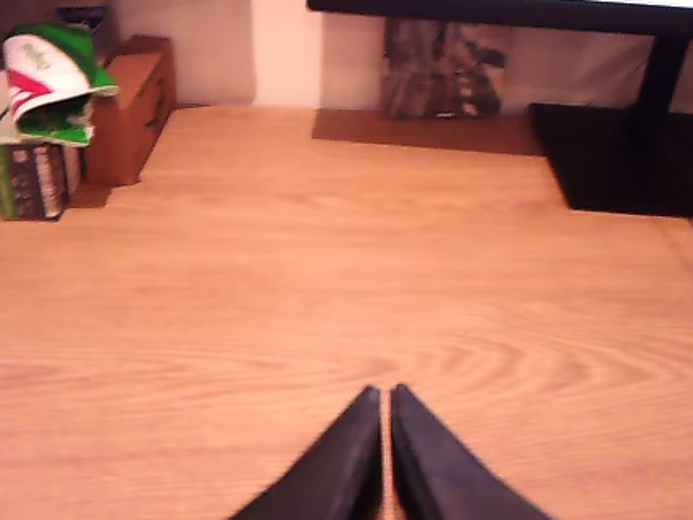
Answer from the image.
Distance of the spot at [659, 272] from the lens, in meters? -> 0.419
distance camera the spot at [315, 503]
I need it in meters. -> 0.090
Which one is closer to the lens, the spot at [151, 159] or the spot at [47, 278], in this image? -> spot at [47, 278]
